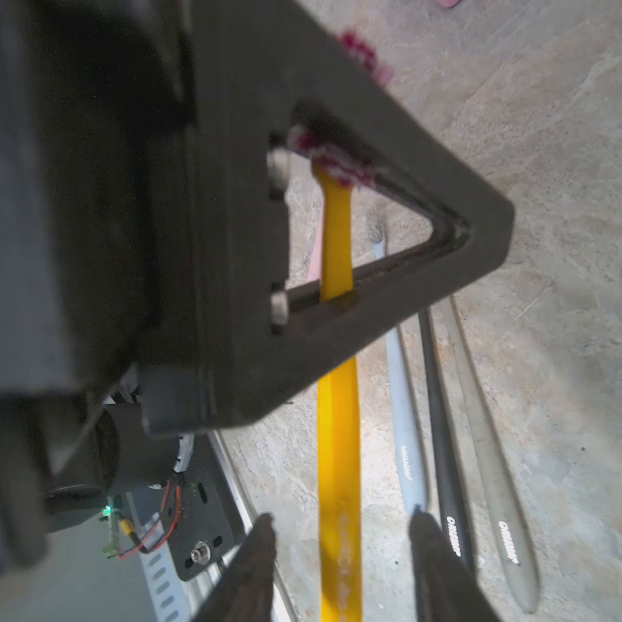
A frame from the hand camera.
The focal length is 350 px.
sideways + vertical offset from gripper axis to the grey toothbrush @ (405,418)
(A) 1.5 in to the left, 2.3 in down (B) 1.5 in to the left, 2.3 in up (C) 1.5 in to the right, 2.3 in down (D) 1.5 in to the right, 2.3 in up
(C) 1.5 in to the right, 2.3 in down
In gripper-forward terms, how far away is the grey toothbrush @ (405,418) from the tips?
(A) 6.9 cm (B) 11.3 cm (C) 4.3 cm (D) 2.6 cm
(B) 11.3 cm
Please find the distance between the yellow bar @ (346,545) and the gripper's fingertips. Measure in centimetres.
1.2 cm
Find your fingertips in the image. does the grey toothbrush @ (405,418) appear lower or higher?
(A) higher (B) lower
(A) higher
